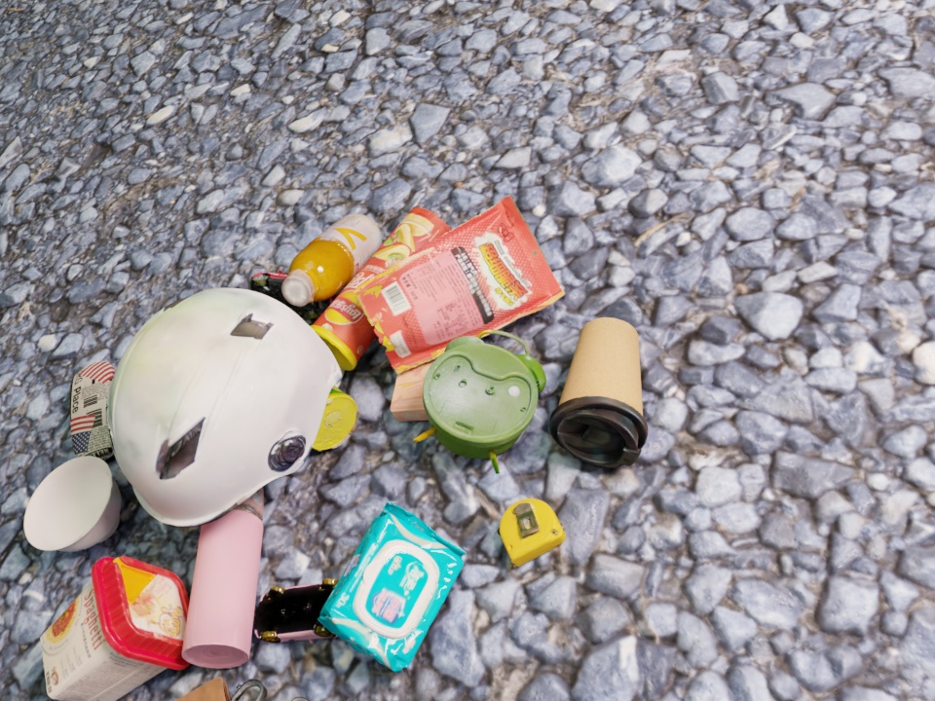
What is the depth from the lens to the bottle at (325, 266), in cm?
108.7
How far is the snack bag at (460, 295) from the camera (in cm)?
98.3
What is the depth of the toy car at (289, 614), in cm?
88.3
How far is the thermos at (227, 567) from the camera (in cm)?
92.2
